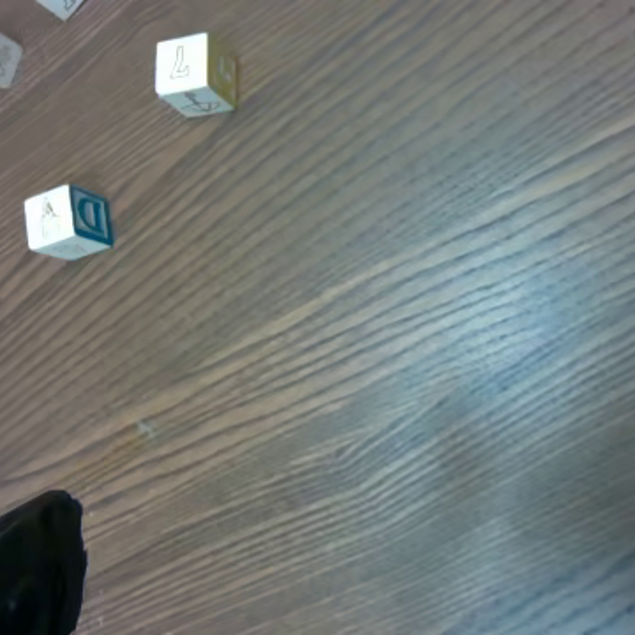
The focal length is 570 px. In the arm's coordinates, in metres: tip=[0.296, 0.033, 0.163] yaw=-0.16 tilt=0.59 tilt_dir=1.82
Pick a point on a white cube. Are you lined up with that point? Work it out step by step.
White cube: at (196, 64)
Where the gripper would land: (478, 430)
Gap right in the picture ≈ -0.139 m
Gap up in the picture ≈ 0.181 m
Picture right, in the arm's axes = (cos(yaw), sin(yaw)) = (cos(-0.16), sin(-0.16)) = (0.987, -0.159)
Picture up, in the arm's axes = (-sin(yaw), cos(yaw)) = (0.159, 0.987)
Move = gap right × picture right + gap up × picture up = -0.139 × (0.987, -0.159) + 0.181 × (0.159, 0.987) = (-0.108, 0.201) m
Target = tip + move = (0.296, 0.033) + (-0.108, 0.201) = (0.188, 0.234) m
Length of the move = √((-0.108)² + 0.201²) = 0.228 m
Lined up (within 0.02 m)? 0.228 ≥ 0.02, so no
